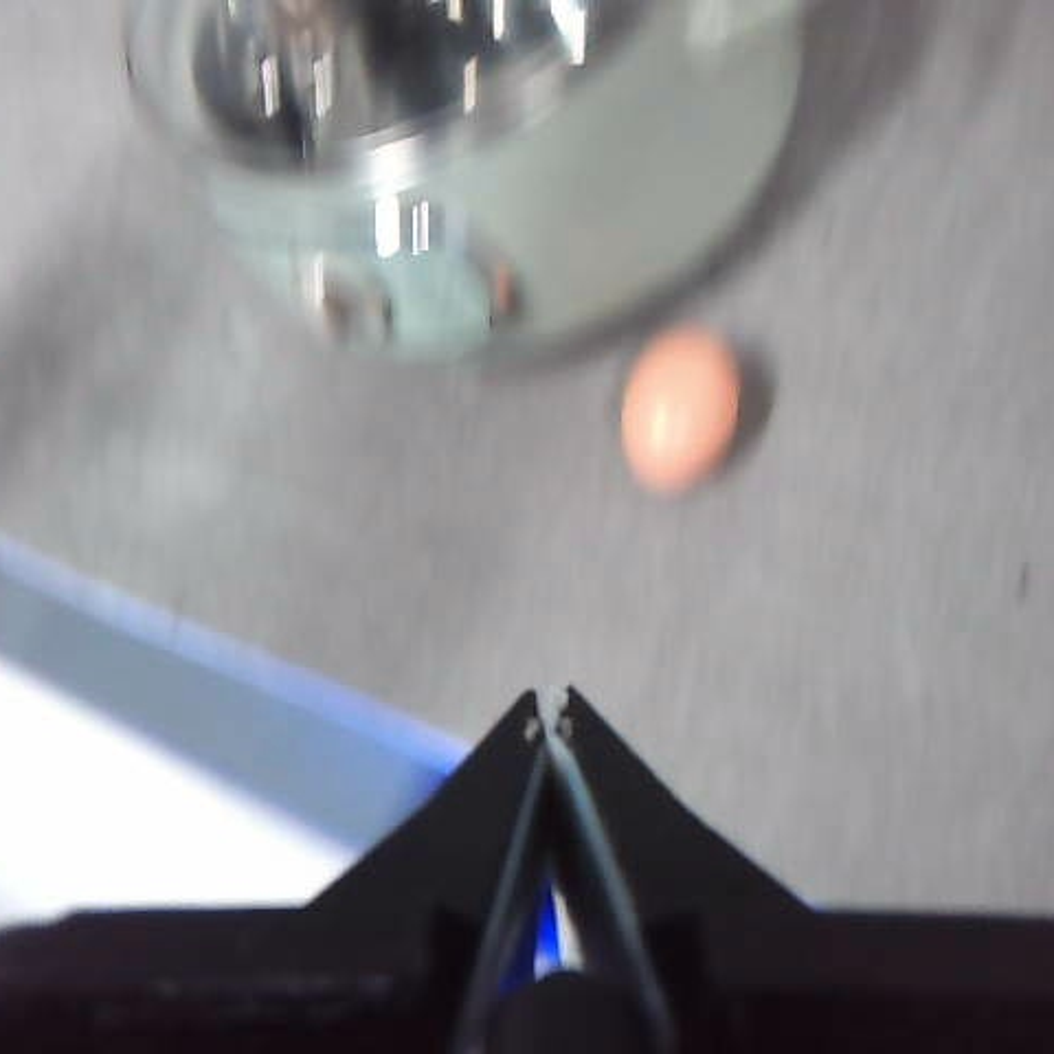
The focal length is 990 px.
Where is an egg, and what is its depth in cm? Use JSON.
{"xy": [681, 385], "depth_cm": 35.8}
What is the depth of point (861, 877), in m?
0.316
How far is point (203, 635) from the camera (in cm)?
44.3
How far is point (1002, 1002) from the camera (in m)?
0.053
